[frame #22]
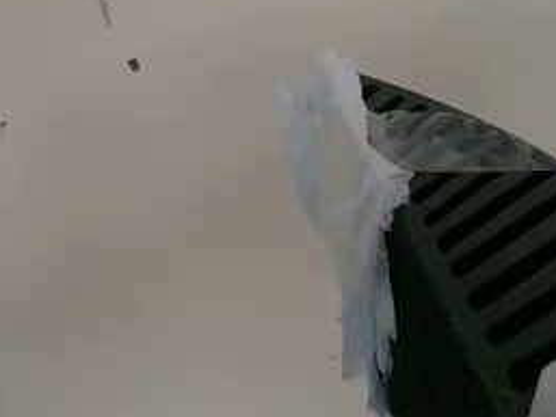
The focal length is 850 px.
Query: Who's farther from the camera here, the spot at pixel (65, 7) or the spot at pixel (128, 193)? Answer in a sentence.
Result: I think the spot at pixel (65, 7).
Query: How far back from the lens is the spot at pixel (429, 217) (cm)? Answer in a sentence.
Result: That's 9.8 cm.
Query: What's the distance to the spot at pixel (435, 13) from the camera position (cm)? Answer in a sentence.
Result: The camera is 29.9 cm from the spot at pixel (435, 13).
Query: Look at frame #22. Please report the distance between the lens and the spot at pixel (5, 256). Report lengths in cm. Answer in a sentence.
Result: Its depth is about 29.5 cm.
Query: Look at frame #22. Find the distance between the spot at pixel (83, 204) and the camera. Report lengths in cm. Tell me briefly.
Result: Roughly 29.7 cm.
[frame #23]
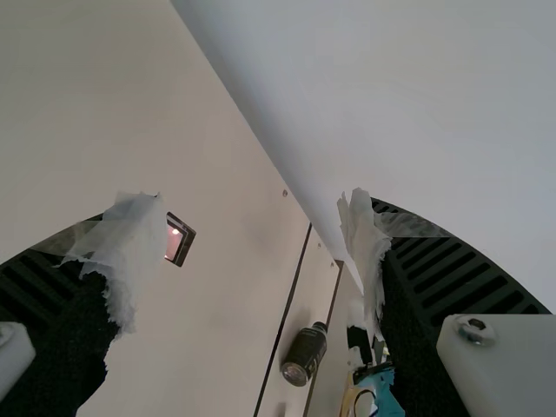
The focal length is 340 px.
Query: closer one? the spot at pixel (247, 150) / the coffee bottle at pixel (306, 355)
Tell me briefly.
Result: The spot at pixel (247, 150), I think.
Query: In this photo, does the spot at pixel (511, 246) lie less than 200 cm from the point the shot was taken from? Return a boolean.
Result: True
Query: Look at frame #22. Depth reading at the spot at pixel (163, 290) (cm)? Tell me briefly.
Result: Around 27.6 cm.
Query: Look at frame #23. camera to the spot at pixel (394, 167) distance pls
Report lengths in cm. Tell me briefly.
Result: Close to 59.4 cm.
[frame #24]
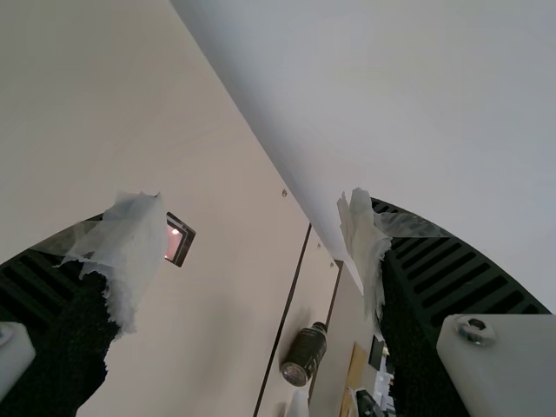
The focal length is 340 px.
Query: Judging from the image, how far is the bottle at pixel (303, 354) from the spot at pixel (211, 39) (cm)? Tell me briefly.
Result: Straight line: 64.8 cm.
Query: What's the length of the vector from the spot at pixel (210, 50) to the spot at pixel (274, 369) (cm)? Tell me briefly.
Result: Straight line: 63.8 cm.
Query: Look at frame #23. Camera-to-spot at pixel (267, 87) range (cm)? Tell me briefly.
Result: About 53.2 cm from the camera.
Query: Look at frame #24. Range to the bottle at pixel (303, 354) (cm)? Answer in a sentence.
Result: It's 74.8 cm away.
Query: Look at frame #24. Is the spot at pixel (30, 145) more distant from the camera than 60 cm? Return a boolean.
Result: False
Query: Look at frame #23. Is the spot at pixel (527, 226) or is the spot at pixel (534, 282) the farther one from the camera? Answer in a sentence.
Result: I'd go with the spot at pixel (534, 282).
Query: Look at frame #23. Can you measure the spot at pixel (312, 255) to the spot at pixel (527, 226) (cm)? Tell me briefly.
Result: approx 45.3 cm
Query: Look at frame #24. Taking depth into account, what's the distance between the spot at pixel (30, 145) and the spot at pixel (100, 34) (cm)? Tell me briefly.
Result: 12.7 cm
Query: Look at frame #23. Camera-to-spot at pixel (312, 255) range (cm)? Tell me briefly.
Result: Approximately 86.3 cm.
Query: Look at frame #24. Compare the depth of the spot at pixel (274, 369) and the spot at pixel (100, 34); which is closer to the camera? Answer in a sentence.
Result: The spot at pixel (100, 34) is closer.
